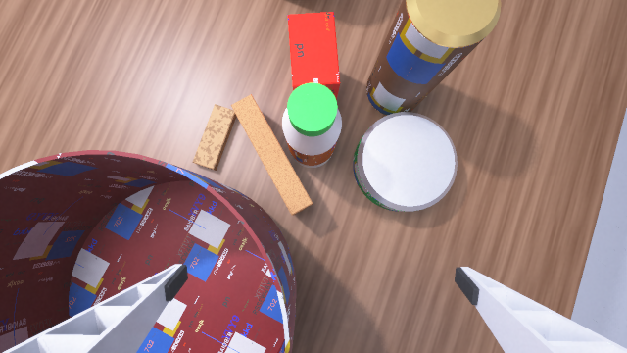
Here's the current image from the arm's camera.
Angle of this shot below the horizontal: 84 deg
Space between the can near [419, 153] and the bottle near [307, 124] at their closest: 1.9cm
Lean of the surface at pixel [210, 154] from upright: 90 deg
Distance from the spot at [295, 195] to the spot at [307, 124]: 8.0cm
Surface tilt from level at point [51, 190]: 89 deg
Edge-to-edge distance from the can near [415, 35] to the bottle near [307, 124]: 4.8cm
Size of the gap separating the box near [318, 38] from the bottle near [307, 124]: 0.4cm
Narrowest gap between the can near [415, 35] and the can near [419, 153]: 0.4cm
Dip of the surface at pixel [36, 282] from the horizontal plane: 88 deg
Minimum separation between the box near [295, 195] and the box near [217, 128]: 0.5cm
